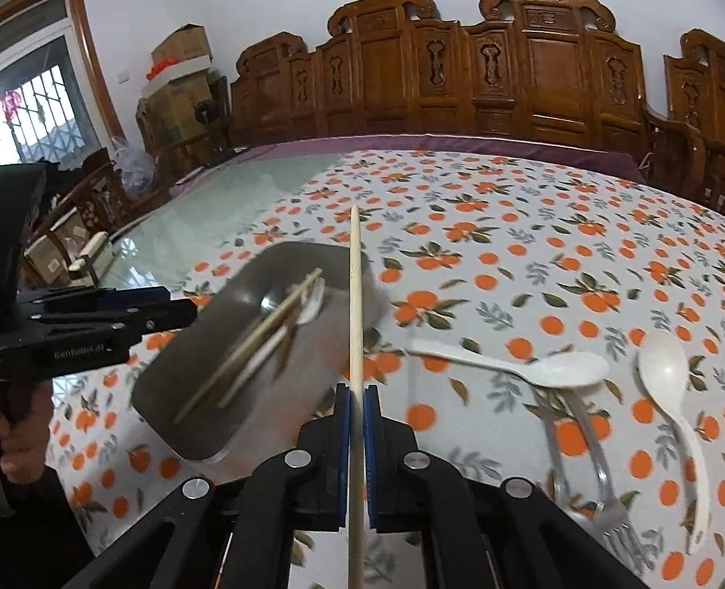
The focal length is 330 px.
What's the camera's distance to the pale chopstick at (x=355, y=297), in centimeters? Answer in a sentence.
From the viewpoint of this photo, the pale chopstick at (x=355, y=297) is 15.0 cm away.
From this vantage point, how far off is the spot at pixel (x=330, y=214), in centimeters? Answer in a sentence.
In this image, the depth of the spot at pixel (x=330, y=214) is roughly 46.7 cm.
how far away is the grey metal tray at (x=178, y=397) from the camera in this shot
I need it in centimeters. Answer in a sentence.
The camera depth at the grey metal tray at (x=178, y=397) is 24.0 cm.
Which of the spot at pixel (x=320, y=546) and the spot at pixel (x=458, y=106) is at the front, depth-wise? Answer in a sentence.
For the spot at pixel (x=320, y=546) versus the spot at pixel (x=458, y=106), closer to the camera is the spot at pixel (x=320, y=546).
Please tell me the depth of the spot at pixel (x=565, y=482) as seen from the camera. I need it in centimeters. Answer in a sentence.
From the viewpoint of this photo, the spot at pixel (x=565, y=482) is 14.5 cm away.
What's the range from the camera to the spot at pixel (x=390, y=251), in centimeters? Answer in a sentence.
The camera depth at the spot at pixel (x=390, y=251) is 36.3 cm.
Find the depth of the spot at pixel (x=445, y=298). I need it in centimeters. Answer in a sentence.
Measured from the camera, the spot at pixel (x=445, y=298) is 28.9 cm away.
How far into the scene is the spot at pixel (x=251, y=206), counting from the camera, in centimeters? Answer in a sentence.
The camera is separated from the spot at pixel (x=251, y=206) by 58.2 cm.
